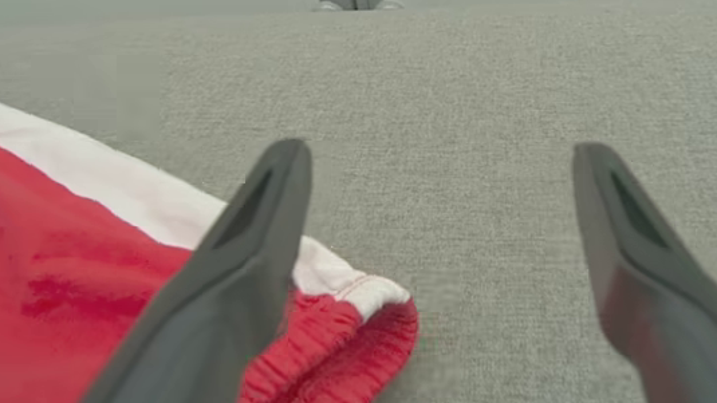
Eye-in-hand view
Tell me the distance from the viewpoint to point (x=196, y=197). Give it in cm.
Roughly 26.8 cm.
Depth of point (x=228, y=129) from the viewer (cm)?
Point (x=228, y=129) sits about 32.6 cm away.
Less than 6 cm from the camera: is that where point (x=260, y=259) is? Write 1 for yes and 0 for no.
0
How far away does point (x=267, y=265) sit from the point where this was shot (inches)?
Its depth is about 3.5 in.
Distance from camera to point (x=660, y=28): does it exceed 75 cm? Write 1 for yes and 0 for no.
0
